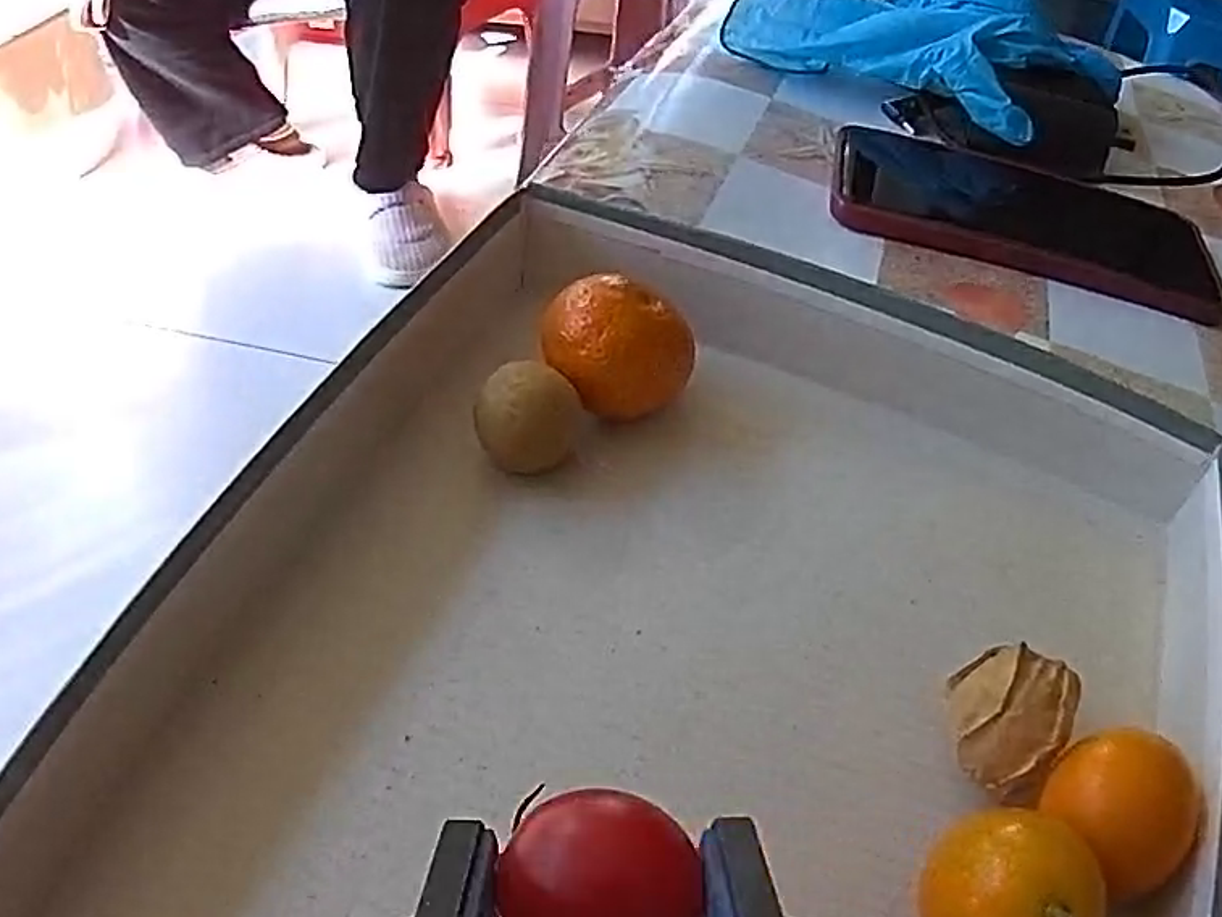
Question: Suppose the white tray at (x=1200, y=536) gets nudged to the right in the picture; would it end up more centred? Answer in JSON.
Answer: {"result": "no"}

Question: In a photo editor, should I drag the husked papery fruit at (x=1009, y=714) left or right to bring it horizontally closer to the red tomato-looking fruit at (x=602, y=875)? Answer in JSON.
Answer: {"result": "left"}

Question: Which side of centre would the husked papery fruit at (x=1009, y=714) appear on in a copy of this photo wrongly mirrored left-to-right once, left or right? Answer in JSON.
Answer: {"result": "left"}

